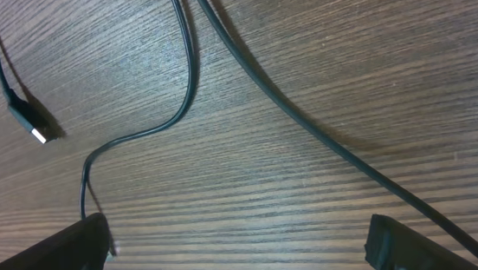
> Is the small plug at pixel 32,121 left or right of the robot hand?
Left.
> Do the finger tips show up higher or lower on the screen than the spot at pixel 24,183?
Lower.
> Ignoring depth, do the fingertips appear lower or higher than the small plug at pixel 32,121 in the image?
Lower.
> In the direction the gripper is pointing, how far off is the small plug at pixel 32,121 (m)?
Around 0.118 m.
